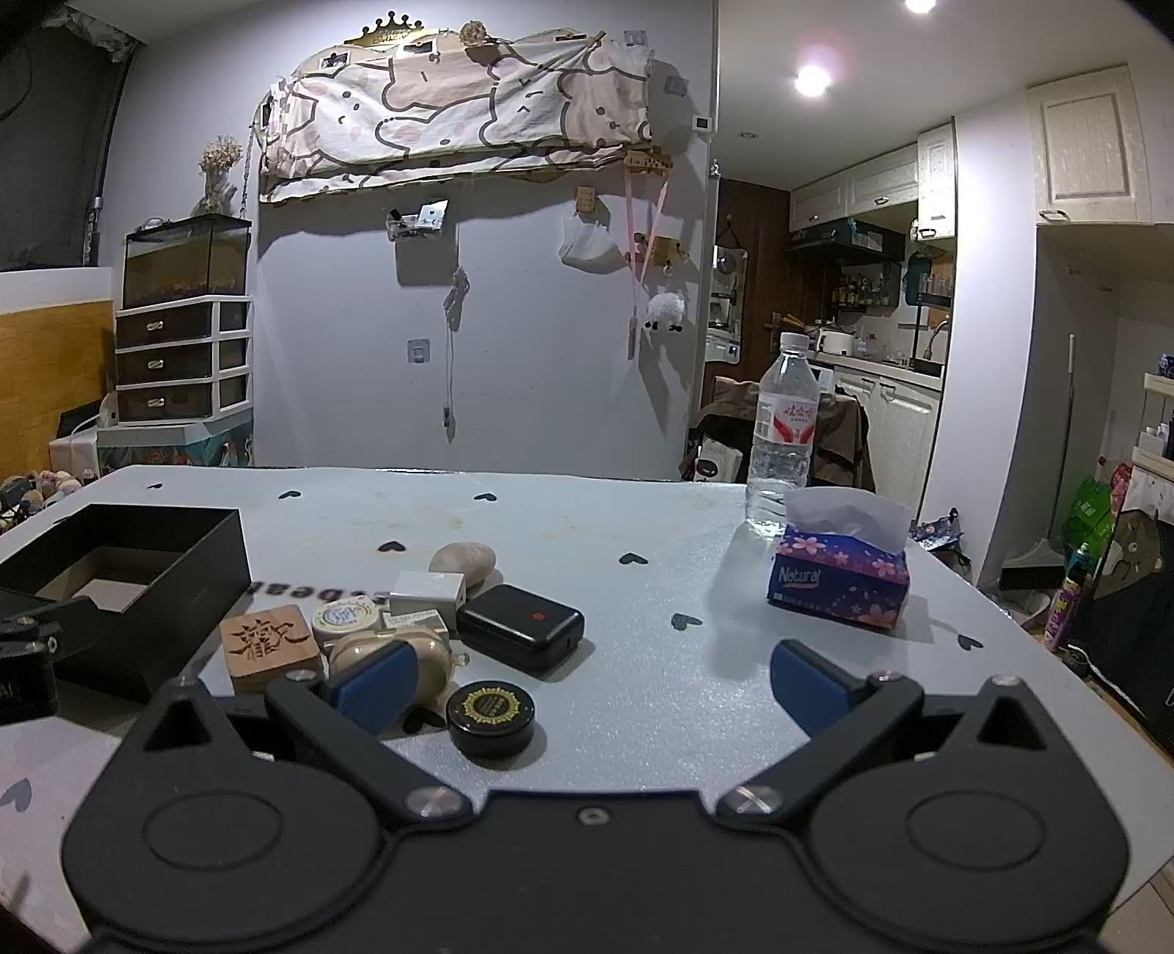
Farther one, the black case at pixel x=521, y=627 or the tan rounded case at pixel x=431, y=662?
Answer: The black case lies farther out.
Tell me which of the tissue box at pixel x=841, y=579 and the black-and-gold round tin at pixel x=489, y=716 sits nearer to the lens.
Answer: That's the black-and-gold round tin.
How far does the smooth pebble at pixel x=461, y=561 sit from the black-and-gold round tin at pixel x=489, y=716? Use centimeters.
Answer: Roughly 17.8 centimeters in a straight line.
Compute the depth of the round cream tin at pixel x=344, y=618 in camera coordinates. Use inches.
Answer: Maybe 13.6 inches.
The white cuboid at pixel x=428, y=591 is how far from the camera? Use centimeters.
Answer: I'd say 37.6 centimeters.
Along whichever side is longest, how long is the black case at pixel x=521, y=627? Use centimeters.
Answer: 8.3 centimeters, roughly.
